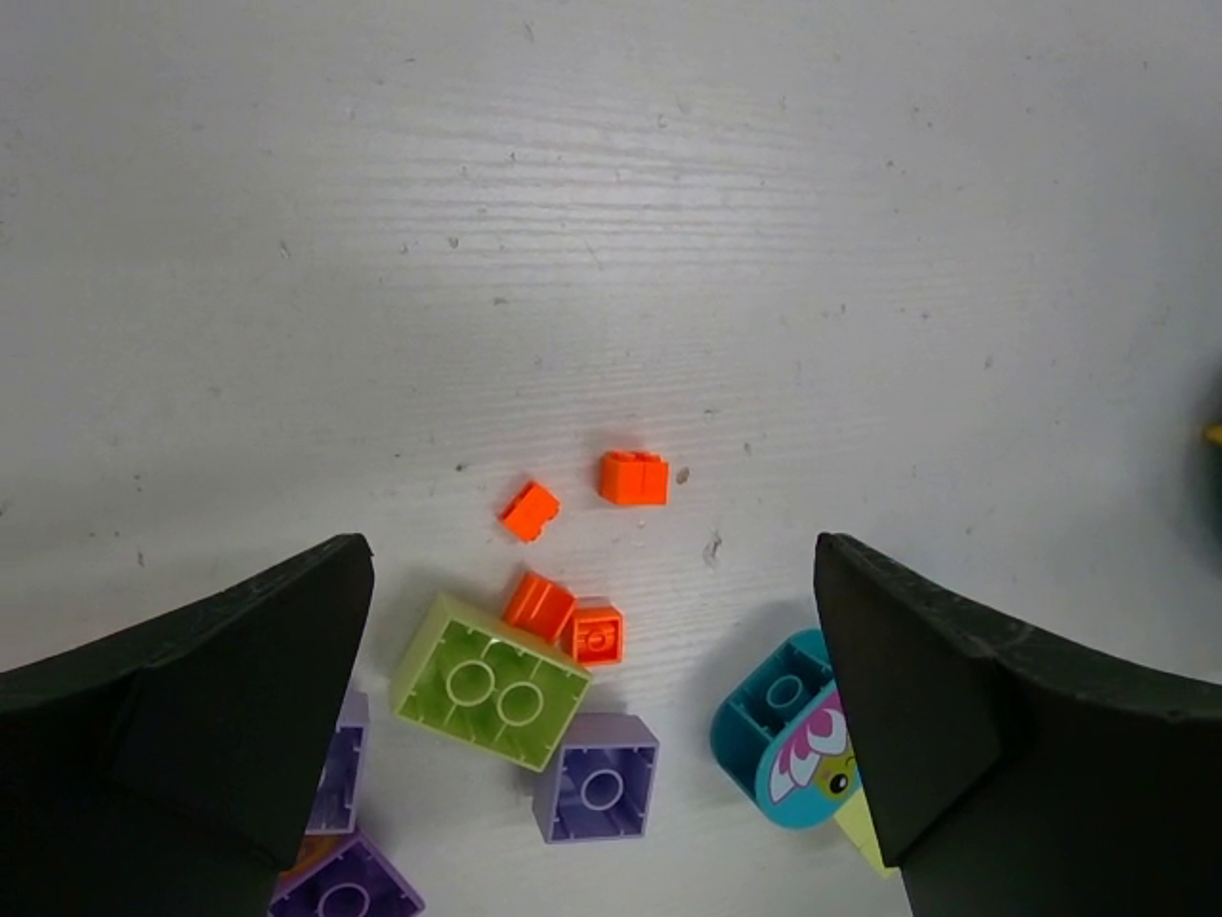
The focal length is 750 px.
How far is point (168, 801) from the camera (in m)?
0.085
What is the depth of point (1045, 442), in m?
0.292
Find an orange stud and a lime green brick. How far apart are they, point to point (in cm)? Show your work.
Orange stud: at (531, 507), depth: about 21.9 cm
Lime green brick: at (478, 679), depth: about 21.0 cm
Difference across the image: about 5.0 cm
Depth difference = 21.9 - 21.0 = 0.9 cm
Straight-line distance = sqrt(difference across the image^2 + depth difference^2) = sqrt(5.0^2 + 0.9^2) = 5.1 cm
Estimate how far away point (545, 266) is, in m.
0.216
